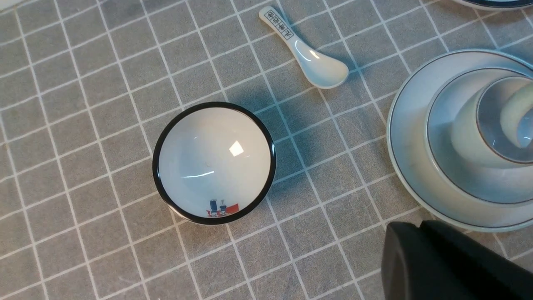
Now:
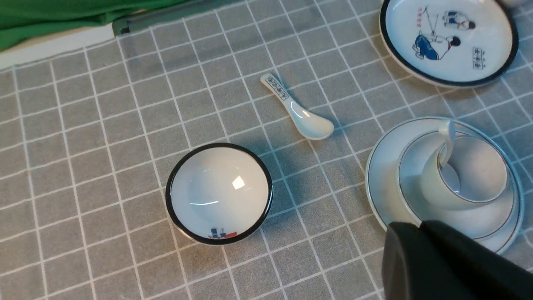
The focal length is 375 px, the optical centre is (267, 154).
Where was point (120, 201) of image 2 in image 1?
[108, 173]
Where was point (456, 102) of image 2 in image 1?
[500, 27]
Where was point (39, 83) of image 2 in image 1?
[6, 38]
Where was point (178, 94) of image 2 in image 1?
[163, 41]
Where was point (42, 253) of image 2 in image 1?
[32, 235]
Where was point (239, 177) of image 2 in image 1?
[236, 142]
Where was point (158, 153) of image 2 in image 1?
[145, 115]
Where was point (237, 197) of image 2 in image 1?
[236, 166]
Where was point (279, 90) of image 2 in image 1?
[281, 27]
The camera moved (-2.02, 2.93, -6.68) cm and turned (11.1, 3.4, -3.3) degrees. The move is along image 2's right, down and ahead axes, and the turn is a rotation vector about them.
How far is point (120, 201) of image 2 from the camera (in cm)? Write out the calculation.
Match in image 1: (108, 173)
Lens distortion: small
Corrected for the turn = (108, 173) rotated by (-11.1, -3.4, 3.3) degrees = (73, 239)
Shift in x = 73 - 120 = -47 px
Pixels from centre = 73 - 267 = -194 px
Depth = (focal length × move right - pixels from centre × move ahead) / shift = (375 × (-2.02) - (-194) × (-6.68)) / (-47) = (-757.5 - 1295.92) / (-47) = -2053.42 / (-47) = 43.7 cm
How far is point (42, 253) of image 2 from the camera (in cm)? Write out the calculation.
Match in image 1: (32, 235)
Lens distortion: small
Corrected for the turn = (32, 235) rotated by (-11.1, -3.4, 3.3) degrees = (-23, 304)
Shift in x = -23 - 42 = -65 px
Pixels from centre = -23 - 267 = -290 px
Depth = (focal length × move right - pixels from centre × move ahead) / shift = (375 × (-2.02) - (-290) × (-6.68)) / (-65) = (-757.5 - 1937.2) / (-65) = -2694.7 / (-65) = 41.5 cm
